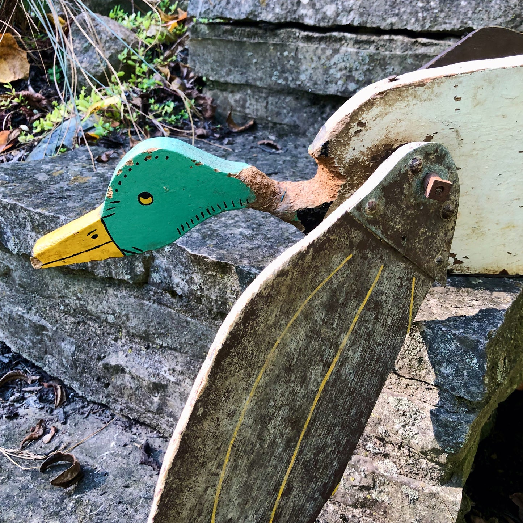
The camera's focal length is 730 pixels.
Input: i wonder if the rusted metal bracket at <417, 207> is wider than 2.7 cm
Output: Yes
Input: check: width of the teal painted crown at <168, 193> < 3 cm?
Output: No
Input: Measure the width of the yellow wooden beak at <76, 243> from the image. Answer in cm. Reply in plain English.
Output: Somewhere near 2.1 cm.
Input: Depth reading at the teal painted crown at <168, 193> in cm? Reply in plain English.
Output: The depth is 36.4 cm.
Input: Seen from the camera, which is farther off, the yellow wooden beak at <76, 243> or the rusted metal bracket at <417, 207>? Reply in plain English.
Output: The yellow wooden beak is farther.
